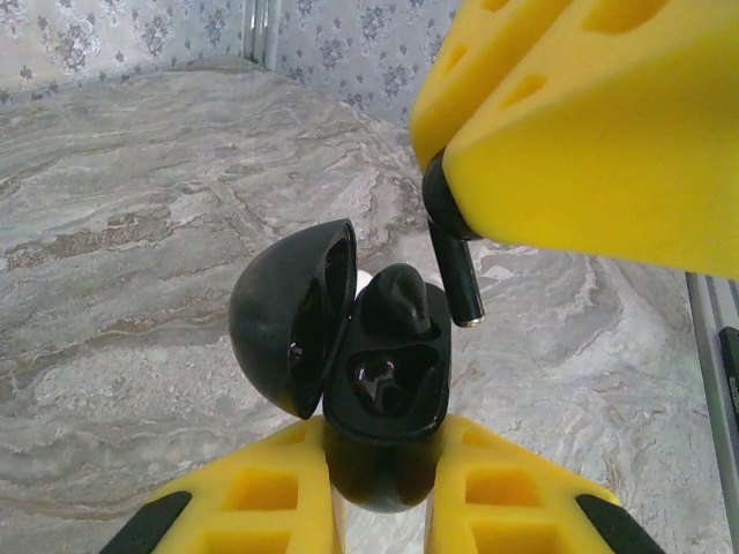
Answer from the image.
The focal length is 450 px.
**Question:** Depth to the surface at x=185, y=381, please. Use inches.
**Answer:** I'd say 10.9 in.

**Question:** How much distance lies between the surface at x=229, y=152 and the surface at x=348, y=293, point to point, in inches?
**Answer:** The distance is about 17.5 in.

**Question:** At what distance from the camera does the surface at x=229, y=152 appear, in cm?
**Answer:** Maybe 48.3 cm.

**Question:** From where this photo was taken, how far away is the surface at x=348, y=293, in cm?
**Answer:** Roughly 8.3 cm.

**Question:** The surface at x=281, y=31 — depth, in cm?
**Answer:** I'd say 71.4 cm.

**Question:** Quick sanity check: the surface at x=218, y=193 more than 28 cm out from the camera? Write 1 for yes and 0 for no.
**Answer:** 1

